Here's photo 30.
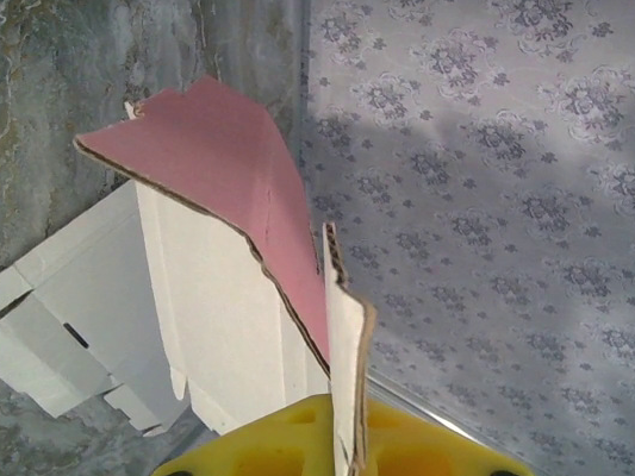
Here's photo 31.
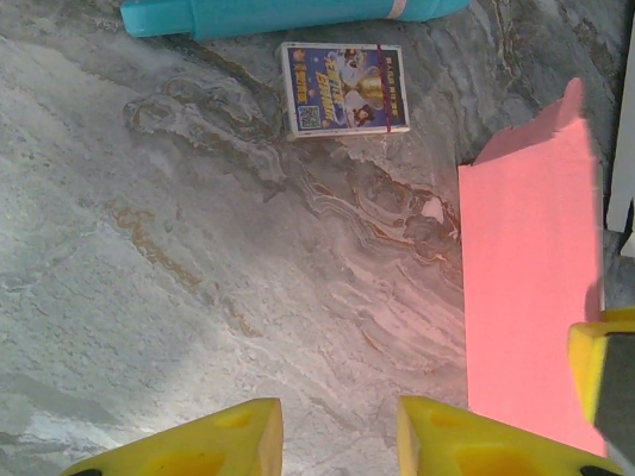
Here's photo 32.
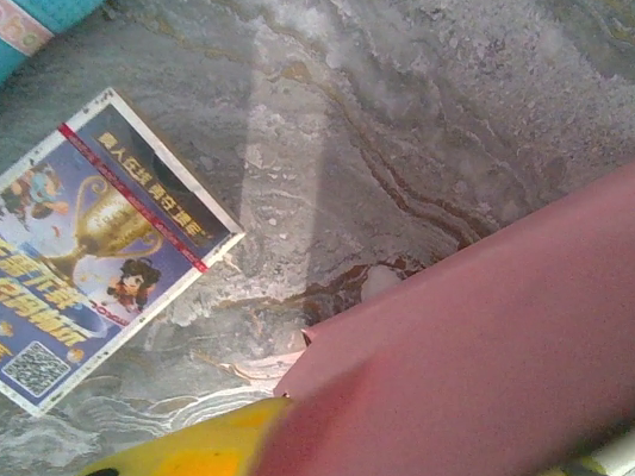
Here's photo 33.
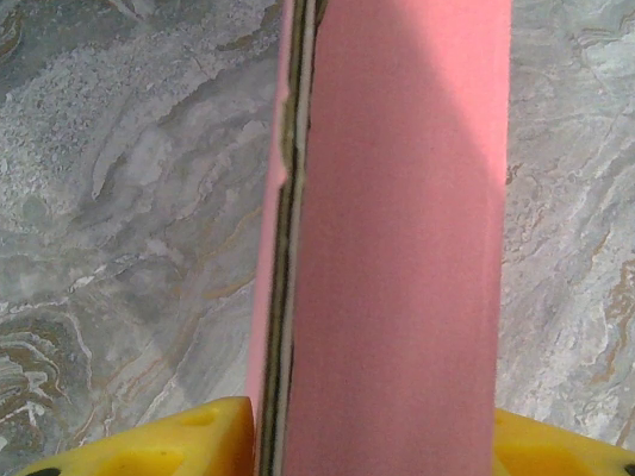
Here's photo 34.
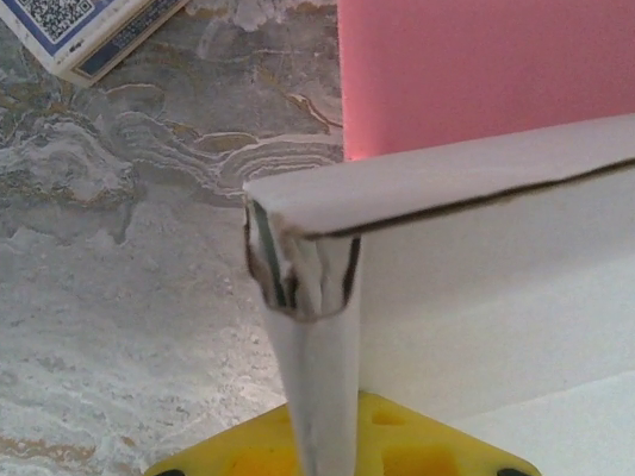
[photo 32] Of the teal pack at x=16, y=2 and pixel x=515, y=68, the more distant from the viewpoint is pixel x=515, y=68.
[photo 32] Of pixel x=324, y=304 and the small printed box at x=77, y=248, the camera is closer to the small printed box at x=77, y=248.
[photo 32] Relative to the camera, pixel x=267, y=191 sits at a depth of 7 inches.
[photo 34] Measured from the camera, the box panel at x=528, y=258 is 4 inches away.
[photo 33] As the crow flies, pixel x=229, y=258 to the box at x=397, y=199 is 5 inches.
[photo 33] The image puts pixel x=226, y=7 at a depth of 8 inches.
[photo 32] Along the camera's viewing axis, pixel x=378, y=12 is 7 inches out.
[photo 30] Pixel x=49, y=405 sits 16 inches from the camera.
